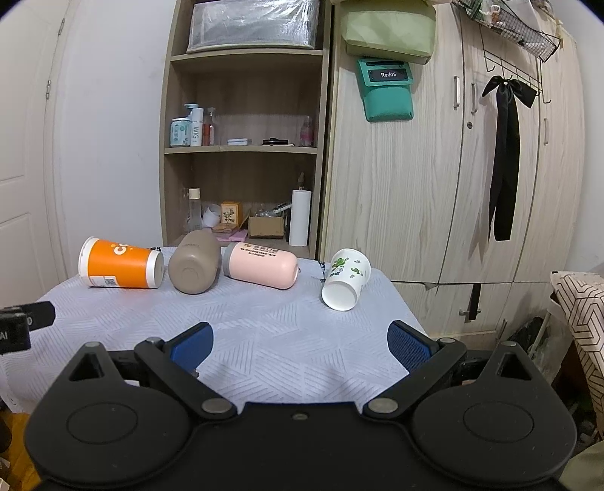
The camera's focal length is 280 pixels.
Would pushing the taupe tumbler seen at column 195, row 262 to the right, as seen from the camera, move it toward the wardrobe seen at column 452, row 170?
=> yes
Which side of the wardrobe seen at column 452, row 170 would I tap, right or left as seen in the image, to move it closer to the orange paper cup seen at column 121, row 264?
=> right
Which side of the orange paper cup seen at column 121, row 264 would you tap to send it toward the middle of the picture, right or left?
=> left
The taupe tumbler seen at column 195, row 262 sits toward which compass direction, east or west, if this photo was taken with the camera level and looking south?
=> east
Suppose both were swapped for identical balls at the same spots. Which ball would appear tinier, the wardrobe seen at column 452, row 170 or the pink tumbler seen at column 261, row 261?
=> the wardrobe
